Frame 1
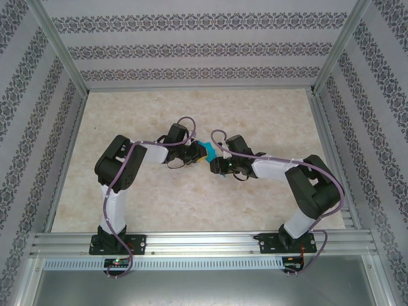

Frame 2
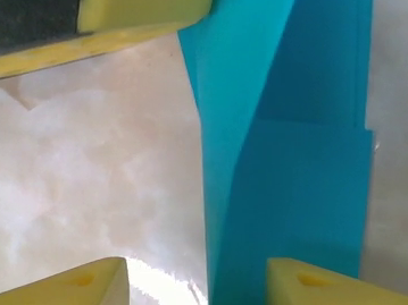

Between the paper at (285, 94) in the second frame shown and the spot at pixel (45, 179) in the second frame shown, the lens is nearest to the paper at (285, 94) in the second frame shown.
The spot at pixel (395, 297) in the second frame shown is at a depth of 2.9 in.
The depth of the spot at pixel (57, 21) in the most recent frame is 2.7 in.
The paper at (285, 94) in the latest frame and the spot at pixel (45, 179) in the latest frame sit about 3.3 in from each other.
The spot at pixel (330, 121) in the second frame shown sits 4.1 in from the camera.
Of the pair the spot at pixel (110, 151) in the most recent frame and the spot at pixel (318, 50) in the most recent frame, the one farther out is the spot at pixel (110, 151) in the most recent frame.
